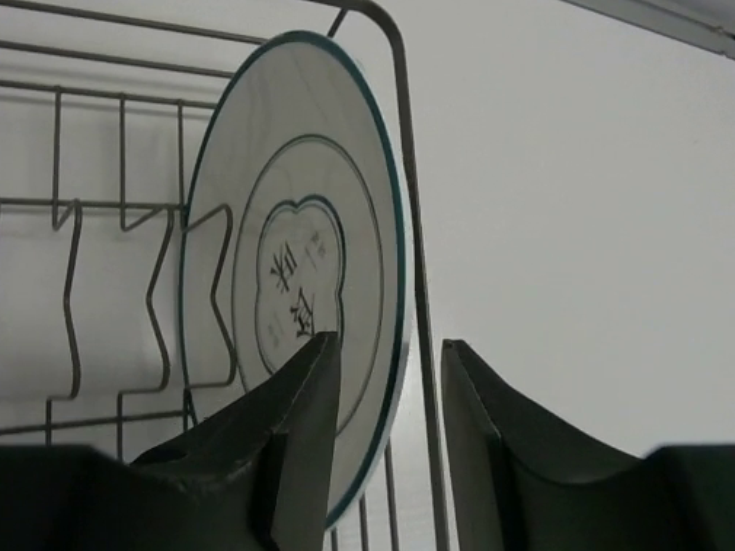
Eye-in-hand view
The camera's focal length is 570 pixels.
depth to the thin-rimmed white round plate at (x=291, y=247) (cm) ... 22.5
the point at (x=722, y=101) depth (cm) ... 55.7
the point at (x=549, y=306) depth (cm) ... 42.4
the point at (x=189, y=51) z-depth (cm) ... 35.6
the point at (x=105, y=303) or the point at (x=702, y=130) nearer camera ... point at (x=105, y=303)
